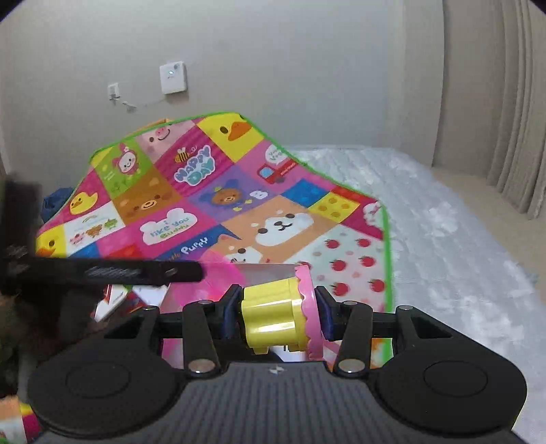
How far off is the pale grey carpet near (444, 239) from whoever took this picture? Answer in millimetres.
508 mm
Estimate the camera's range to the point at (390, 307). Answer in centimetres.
36 cm
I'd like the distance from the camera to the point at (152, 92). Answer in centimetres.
108 cm
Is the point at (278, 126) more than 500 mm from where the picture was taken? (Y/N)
Y
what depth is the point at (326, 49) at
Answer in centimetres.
96 cm
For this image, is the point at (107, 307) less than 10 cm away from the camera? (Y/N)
N
